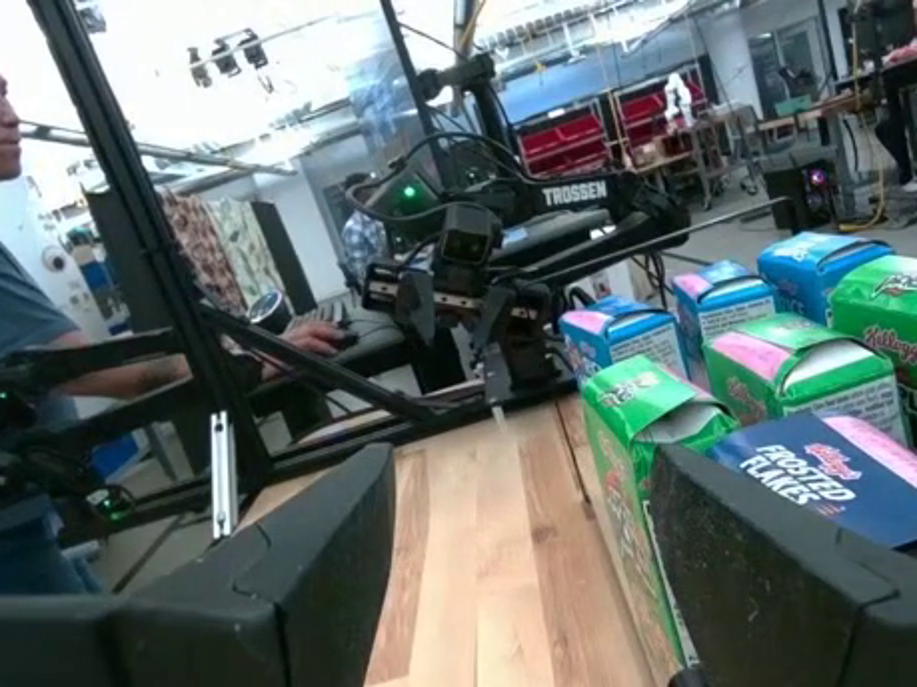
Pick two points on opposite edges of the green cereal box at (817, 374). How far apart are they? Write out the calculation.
Physical span ≈ 7.2 cm
Edges: (708, 362), (895, 383)
Span in pixels = sqrt((895 - 708)^2 + (383 - 362)^2) = 188 px
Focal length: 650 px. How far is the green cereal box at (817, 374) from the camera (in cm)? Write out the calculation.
Depth = focal length * physical span / span in pixels = 650 * 7.2 / 188 = 24.9 cm
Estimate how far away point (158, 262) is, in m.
0.611
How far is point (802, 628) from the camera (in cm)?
6.7
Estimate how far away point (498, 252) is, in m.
0.645
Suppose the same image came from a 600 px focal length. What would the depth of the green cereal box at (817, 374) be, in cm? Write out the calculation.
Depth = focal length * physical span / span in pixels = 600 * 7.2 / 188 = 23.0 cm
